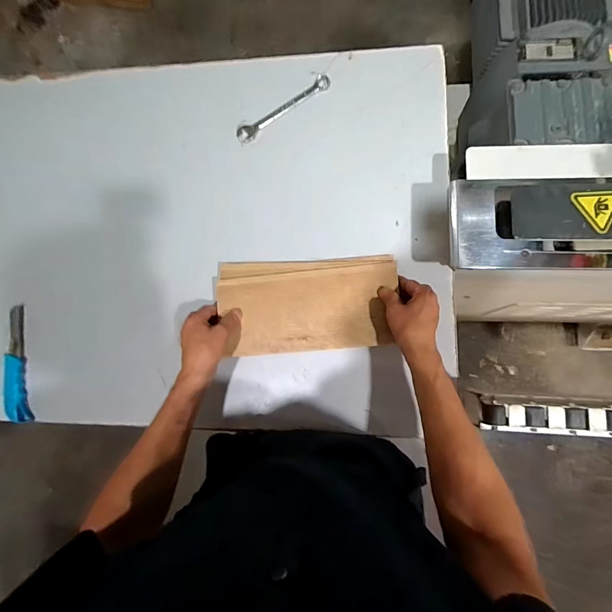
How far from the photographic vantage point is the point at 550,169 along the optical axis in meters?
0.52

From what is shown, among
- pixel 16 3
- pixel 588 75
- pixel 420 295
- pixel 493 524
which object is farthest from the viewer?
pixel 16 3

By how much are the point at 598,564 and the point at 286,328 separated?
1.59 meters

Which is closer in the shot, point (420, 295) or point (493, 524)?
point (493, 524)

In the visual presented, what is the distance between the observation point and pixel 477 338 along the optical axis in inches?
56.02

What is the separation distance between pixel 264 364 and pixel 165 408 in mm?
173

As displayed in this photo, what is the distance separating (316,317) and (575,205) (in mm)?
389

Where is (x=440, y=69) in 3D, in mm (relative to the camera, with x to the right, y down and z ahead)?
(243, -429, 632)

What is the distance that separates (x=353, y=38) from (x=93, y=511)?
2133mm

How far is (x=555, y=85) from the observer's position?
55.5 centimetres

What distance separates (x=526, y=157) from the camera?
0.53 meters

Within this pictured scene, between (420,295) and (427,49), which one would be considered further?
(427,49)

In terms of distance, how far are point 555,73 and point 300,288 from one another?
531mm

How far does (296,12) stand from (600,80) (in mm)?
1833

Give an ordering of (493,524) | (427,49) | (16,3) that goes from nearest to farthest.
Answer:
1. (493,524)
2. (427,49)
3. (16,3)

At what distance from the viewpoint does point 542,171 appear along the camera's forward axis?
516 millimetres

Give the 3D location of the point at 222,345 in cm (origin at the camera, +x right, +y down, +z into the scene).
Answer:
(-12.6, 6.0, 52.5)

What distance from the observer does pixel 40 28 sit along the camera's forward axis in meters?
1.64

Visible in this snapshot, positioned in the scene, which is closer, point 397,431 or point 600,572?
point 397,431

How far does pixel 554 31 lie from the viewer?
1.991ft

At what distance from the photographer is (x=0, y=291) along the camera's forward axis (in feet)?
2.43

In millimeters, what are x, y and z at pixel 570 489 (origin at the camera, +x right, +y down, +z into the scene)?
(980, 681, 1295)

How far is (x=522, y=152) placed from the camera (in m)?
0.53
